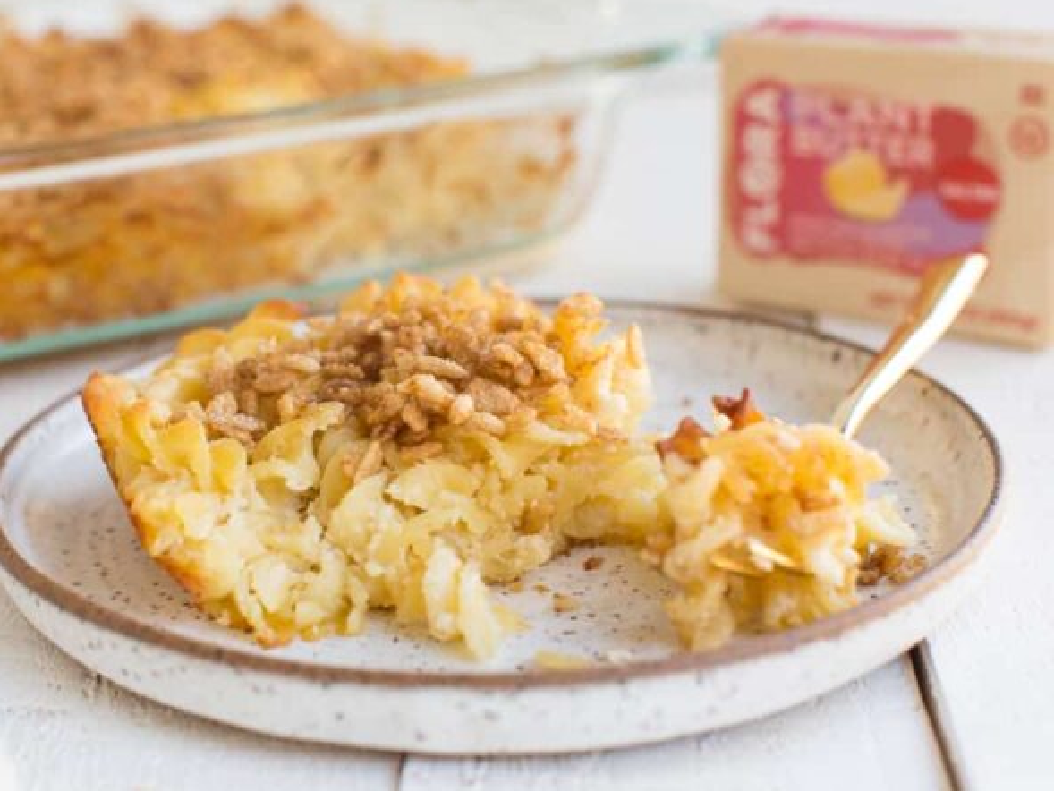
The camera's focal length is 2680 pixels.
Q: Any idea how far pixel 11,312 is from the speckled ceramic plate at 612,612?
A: It's about 24.2 centimetres.
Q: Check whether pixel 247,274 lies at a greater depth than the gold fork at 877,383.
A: yep
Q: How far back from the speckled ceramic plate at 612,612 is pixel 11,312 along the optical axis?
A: Around 18.0 centimetres deeper.
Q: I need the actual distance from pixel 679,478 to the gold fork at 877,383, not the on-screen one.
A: About 10.9 centimetres apart.
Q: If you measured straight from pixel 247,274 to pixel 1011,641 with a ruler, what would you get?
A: Best guess: 28.1 centimetres.
